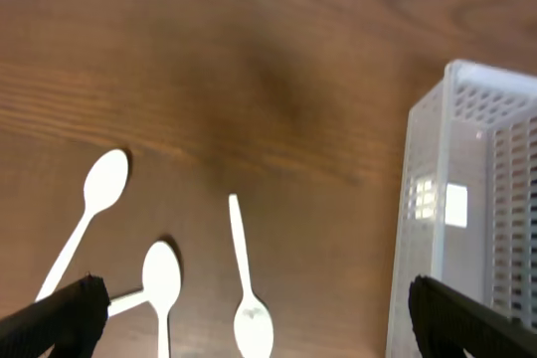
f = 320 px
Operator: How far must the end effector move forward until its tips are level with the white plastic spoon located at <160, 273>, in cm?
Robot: approximately 17.1 cm
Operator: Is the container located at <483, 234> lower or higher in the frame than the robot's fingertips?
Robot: higher
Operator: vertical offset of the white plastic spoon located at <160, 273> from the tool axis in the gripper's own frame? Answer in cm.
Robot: down 14.9 cm
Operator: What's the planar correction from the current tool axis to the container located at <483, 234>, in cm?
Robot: right 25.4 cm, down 13.8 cm
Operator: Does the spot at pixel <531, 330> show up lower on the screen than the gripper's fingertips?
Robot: yes
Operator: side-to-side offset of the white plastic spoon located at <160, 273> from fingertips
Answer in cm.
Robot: left 9.2 cm
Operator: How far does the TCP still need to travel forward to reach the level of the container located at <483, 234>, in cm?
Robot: approximately 22.3 cm
